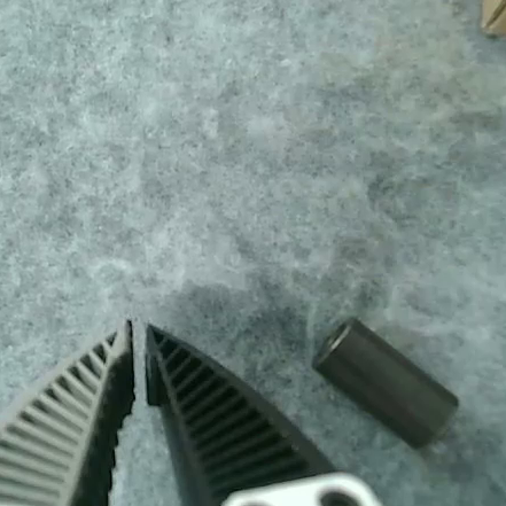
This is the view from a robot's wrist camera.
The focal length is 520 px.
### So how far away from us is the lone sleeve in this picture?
Approx. 5 inches.

